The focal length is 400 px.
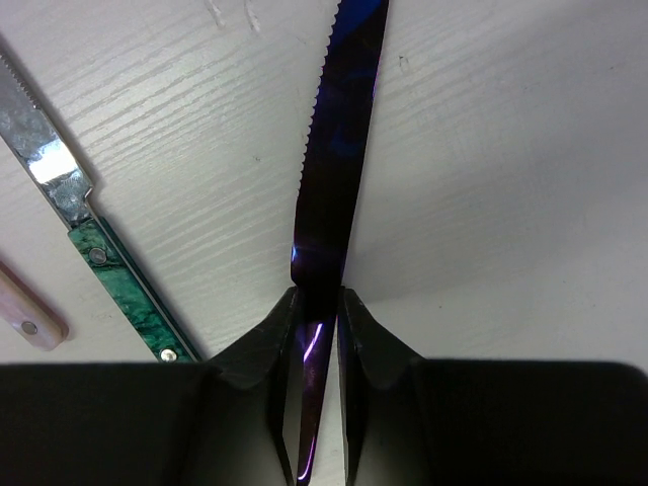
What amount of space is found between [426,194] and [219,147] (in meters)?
0.07

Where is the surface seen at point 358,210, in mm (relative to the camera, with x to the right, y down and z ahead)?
(13, -11, 138)

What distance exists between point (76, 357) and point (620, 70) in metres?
0.22

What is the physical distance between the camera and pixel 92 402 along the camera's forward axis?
0.03 meters

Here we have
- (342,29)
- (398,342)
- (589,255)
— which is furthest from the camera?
(589,255)

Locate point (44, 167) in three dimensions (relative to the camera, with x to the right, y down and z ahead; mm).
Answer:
(-94, -25, 134)

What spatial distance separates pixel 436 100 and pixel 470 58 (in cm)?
1.5

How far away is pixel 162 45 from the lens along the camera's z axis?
0.12m

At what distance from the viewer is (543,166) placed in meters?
0.13

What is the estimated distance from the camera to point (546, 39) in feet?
0.39

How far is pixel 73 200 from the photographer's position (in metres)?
0.14

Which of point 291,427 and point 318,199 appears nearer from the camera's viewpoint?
point 291,427

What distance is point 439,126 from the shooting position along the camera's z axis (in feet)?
0.42

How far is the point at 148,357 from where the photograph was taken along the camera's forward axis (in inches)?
6.37

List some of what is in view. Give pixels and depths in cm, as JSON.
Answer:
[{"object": "dark blue knife", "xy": [339, 152], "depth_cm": 13.1}, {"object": "pink handle", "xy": [25, 317], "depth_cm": 15.0}, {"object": "table", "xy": [506, 152], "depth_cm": 13.0}, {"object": "teal-handled knife", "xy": [123, 274], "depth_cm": 14.3}]

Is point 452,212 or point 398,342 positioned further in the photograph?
point 452,212

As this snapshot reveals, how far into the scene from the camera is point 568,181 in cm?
13.3

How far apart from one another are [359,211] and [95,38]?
0.10m
